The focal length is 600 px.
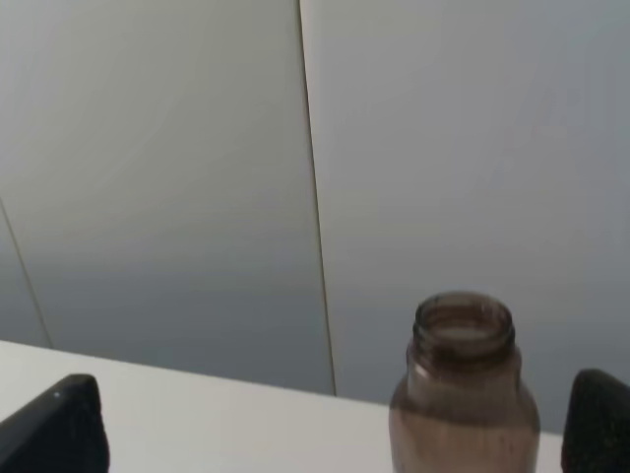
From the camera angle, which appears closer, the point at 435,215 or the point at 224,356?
the point at 435,215

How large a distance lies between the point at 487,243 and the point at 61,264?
46.9 cm

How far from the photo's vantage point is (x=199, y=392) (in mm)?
519

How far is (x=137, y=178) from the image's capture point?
57.9 cm

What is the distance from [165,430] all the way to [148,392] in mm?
50

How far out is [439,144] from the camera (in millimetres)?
454

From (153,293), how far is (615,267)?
45.5 centimetres

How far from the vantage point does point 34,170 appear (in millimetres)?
616

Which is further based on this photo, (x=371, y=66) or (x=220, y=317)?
(x=220, y=317)

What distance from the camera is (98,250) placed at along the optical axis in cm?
65.1

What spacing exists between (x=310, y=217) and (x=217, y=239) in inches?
4.31

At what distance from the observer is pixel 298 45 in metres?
0.454

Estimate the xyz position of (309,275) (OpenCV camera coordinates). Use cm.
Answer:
(-0.7, 3.6, 57.2)

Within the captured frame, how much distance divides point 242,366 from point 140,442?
21.1 centimetres

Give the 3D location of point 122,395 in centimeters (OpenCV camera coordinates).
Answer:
(-16.7, 13.6, 52.0)

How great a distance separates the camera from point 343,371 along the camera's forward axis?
2.006ft

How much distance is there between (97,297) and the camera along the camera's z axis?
692 mm

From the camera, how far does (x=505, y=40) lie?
1.319ft

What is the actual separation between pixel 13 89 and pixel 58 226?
0.493 ft

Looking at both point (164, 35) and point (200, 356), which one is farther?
point (200, 356)

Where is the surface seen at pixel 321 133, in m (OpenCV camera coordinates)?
(0.003, -0.084, 0.481)
